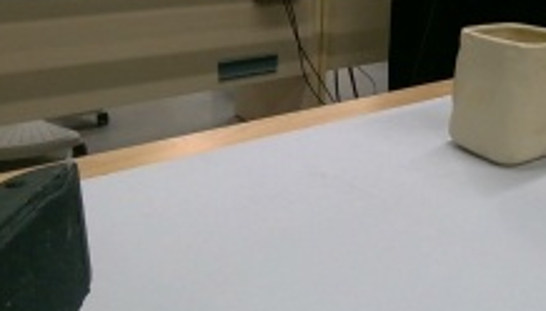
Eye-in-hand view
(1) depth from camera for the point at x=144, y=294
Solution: 31.1 cm
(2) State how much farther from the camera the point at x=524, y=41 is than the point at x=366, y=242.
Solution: 12.6 cm
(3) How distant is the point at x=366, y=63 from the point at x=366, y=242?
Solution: 160.5 cm
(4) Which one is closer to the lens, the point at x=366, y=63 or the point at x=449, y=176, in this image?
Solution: The point at x=449, y=176
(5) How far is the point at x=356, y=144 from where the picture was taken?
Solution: 51.6 cm
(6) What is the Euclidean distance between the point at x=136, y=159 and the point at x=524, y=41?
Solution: 37.8 cm
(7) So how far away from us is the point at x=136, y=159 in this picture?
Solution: 52.7 cm
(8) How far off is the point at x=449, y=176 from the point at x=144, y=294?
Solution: 26.8 cm
